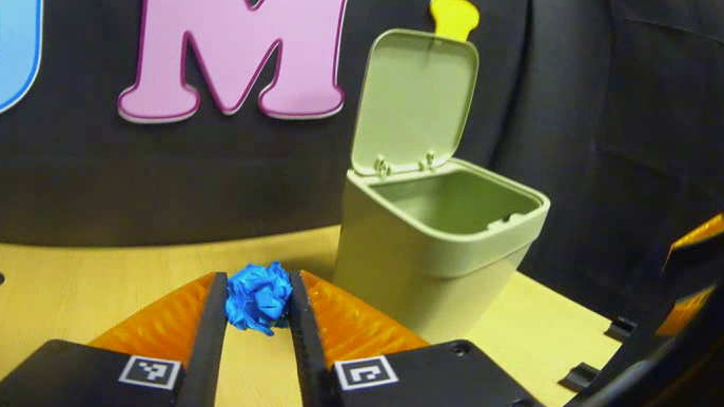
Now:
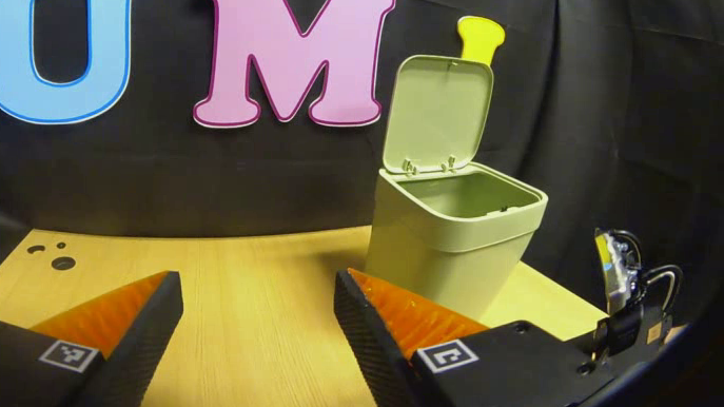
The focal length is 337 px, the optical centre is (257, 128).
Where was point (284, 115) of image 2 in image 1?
[228, 105]
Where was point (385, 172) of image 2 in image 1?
[354, 174]
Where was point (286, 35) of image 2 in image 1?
[231, 8]
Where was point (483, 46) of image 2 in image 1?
[456, 29]
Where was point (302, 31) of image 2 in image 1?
[252, 3]
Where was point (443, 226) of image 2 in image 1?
[436, 245]
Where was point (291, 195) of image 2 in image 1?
[240, 198]
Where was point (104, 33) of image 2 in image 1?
[13, 10]
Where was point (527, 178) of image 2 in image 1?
[499, 171]
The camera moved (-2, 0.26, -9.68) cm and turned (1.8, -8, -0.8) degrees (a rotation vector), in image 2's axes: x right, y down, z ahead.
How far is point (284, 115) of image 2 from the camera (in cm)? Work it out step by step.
Same point in image 1: (228, 105)
Lens distortion: small
Corrected for the turn = (228, 105) rotated by (-1.8, 8, 0.8) degrees = (275, 116)
Shift in x = 275 - 284 = -9 px, too small to triangulate
Depth ≈ 58.2 cm
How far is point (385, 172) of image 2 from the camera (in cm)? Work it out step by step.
Same point in image 1: (354, 174)
Lens distortion: too large to triangulate
Depth ≈ 46.3 cm
